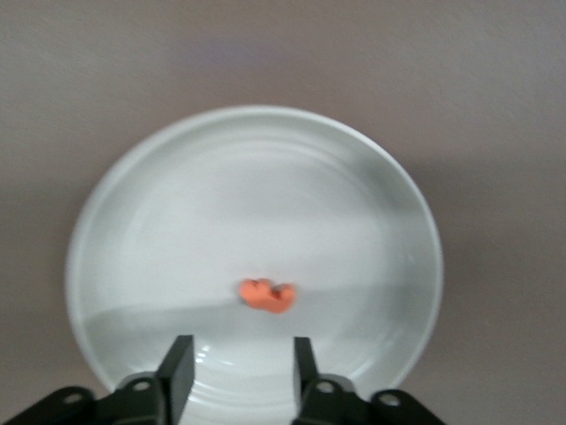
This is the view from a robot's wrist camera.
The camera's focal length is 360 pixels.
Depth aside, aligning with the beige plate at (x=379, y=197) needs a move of 7.1 centimetres to the right and 7.1 centimetres up.
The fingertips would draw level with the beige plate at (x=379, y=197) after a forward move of 4.1 centimetres.
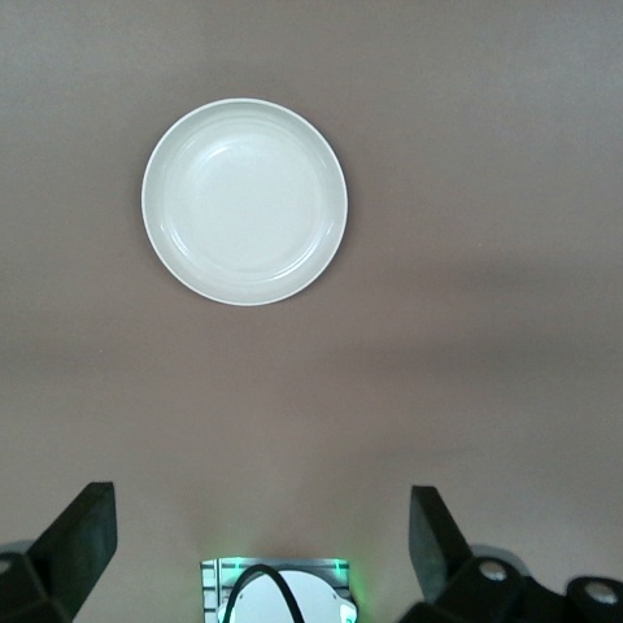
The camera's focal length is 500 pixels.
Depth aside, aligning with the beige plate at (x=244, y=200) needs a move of 4.2 centimetres to the left and 13.3 centimetres up.
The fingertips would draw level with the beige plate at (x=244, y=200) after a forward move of 35.8 centimetres.
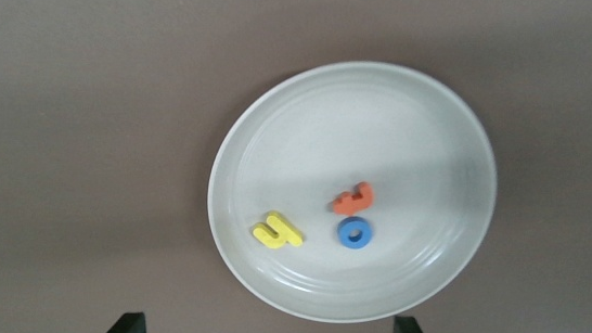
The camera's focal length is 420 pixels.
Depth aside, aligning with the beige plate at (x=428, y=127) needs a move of 10.0 centimetres to the right and 7.5 centimetres up.
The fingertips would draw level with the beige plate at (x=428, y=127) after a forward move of 13.2 centimetres.
